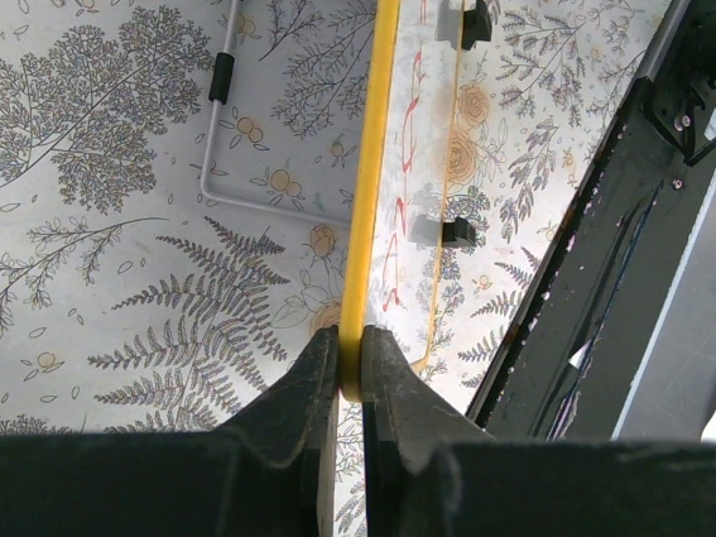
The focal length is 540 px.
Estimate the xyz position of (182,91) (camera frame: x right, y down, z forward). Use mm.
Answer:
(-97, -98, 301)

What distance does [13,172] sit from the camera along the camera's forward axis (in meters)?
0.265

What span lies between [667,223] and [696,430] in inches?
7.54

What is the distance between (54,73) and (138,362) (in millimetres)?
153

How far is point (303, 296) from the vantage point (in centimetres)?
32.9

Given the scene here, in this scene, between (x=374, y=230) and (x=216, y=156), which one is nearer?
(x=374, y=230)

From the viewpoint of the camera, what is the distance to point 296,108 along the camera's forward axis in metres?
0.330

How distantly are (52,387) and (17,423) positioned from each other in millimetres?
22

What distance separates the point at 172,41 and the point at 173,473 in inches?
12.32

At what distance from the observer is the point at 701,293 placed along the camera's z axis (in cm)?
49.4

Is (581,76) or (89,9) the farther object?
(581,76)

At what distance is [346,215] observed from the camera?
0.343 metres

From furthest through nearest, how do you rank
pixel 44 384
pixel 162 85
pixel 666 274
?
pixel 666 274
pixel 162 85
pixel 44 384

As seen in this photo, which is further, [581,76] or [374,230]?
[581,76]

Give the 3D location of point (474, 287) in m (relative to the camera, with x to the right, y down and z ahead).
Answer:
(0.082, 0.014, 0.385)

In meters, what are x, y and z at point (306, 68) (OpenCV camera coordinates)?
(-0.032, -0.122, 0.333)

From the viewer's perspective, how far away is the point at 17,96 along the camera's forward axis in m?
0.267

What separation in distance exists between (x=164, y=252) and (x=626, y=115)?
1.284ft

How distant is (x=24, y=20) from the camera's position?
26.9 centimetres

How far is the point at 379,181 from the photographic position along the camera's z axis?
0.143 m

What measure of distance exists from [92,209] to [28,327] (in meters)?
0.066

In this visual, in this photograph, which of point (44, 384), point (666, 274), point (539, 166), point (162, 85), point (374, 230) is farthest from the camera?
point (666, 274)

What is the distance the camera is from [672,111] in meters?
0.472
